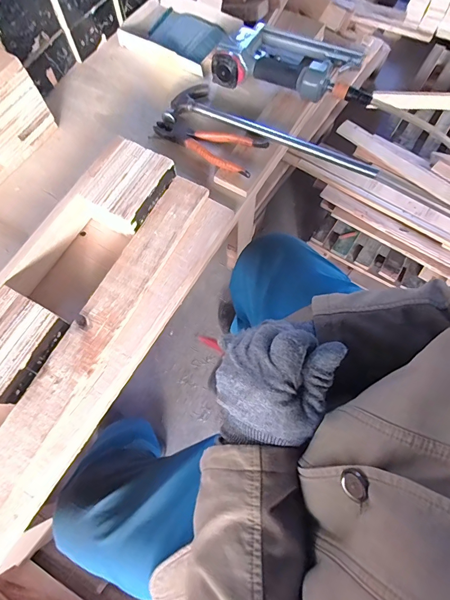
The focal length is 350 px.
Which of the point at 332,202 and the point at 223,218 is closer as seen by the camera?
the point at 223,218

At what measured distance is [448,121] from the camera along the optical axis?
1295 mm

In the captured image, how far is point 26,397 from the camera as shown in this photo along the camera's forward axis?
423 millimetres

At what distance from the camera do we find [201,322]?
1116 millimetres

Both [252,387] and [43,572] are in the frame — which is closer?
[252,387]

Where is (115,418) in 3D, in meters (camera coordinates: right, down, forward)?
(-0.311, 0.337, 0.985)

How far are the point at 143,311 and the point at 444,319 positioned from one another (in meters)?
0.356

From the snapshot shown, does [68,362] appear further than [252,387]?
Yes

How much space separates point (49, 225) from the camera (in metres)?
0.479

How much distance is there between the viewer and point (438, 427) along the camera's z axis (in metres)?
0.227

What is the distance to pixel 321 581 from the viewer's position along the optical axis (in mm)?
230

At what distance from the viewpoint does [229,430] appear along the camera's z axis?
0.319 metres

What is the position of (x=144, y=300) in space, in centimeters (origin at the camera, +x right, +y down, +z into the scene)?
(-11.1, 0.0, 47.9)

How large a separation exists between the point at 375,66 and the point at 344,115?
41.7 cm

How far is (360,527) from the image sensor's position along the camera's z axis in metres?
0.223

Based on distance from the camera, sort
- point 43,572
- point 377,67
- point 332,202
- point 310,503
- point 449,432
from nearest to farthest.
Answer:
point 449,432 < point 310,503 < point 43,572 < point 332,202 < point 377,67

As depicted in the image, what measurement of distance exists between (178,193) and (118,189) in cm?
8.5

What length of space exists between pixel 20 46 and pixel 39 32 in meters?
0.046

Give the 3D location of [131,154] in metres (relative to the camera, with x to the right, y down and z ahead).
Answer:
(-0.138, -0.215, 0.511)

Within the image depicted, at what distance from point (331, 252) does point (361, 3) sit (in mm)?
916

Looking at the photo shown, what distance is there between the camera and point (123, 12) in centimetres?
67.8

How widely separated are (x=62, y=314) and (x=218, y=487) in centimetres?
32.9

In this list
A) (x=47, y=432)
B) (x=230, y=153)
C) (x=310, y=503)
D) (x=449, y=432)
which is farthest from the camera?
(x=230, y=153)
